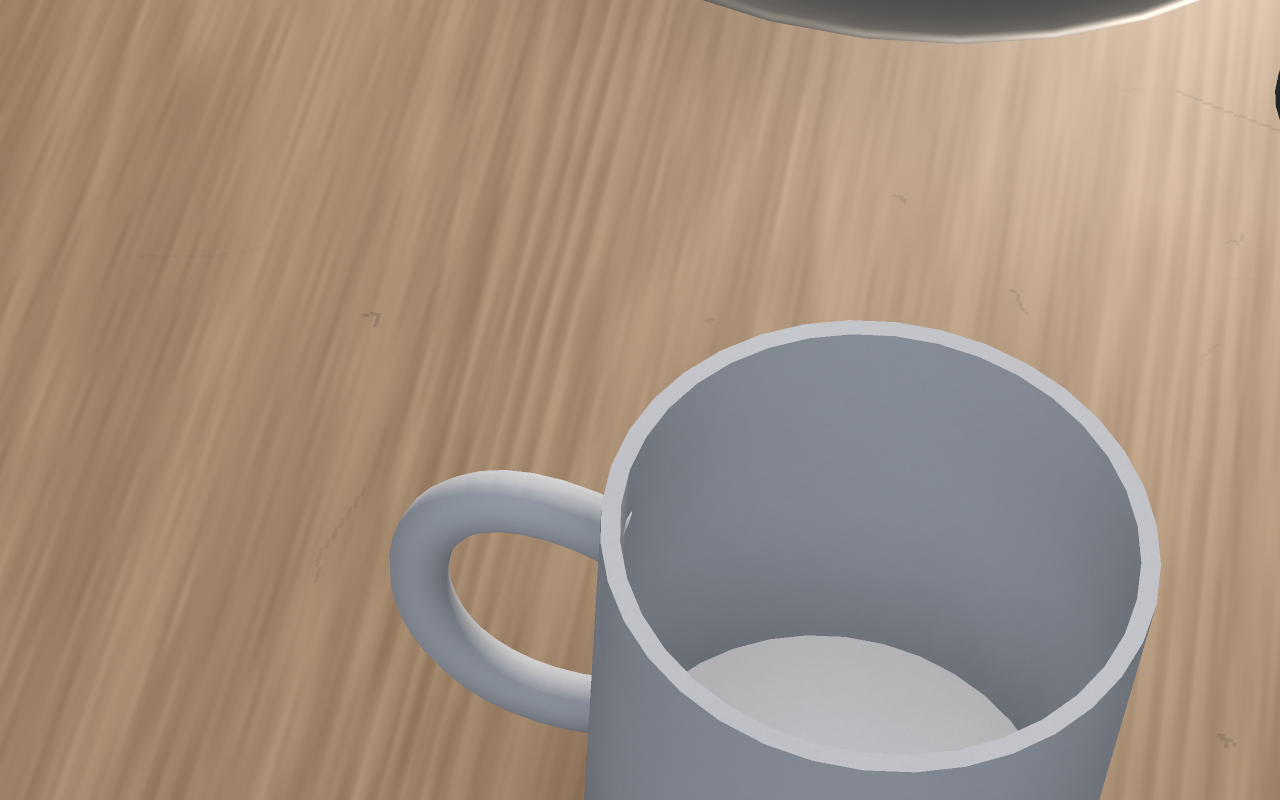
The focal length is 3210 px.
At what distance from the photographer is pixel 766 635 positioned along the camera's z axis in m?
0.579

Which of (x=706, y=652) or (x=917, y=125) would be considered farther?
(x=917, y=125)

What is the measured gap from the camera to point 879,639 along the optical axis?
1.904 feet

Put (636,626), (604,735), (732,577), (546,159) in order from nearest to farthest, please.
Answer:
1. (636,626)
2. (604,735)
3. (732,577)
4. (546,159)

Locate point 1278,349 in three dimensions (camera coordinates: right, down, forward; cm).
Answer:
(12.6, -1.0, 63.5)

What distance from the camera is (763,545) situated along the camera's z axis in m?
0.557

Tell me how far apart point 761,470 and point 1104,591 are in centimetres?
6.2

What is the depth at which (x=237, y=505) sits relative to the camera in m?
0.599

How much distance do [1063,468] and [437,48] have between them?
213 millimetres

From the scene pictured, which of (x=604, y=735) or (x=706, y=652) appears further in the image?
(x=706, y=652)

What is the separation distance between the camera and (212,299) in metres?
0.631

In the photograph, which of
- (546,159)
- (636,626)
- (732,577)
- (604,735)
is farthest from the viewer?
(546,159)

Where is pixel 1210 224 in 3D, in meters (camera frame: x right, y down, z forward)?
(0.117, -0.036, 0.656)

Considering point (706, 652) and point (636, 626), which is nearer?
point (636, 626)

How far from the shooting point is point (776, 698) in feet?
1.879

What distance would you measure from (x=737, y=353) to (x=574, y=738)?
0.093 metres

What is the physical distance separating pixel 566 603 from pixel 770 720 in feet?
0.150

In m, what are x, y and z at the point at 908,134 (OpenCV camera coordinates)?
(0.056, -0.055, 0.668)

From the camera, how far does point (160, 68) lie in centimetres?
67.0

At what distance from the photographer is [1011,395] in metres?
0.516

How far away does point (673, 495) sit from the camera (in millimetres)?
526

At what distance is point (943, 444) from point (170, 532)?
15.2cm

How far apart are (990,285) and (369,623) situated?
147mm
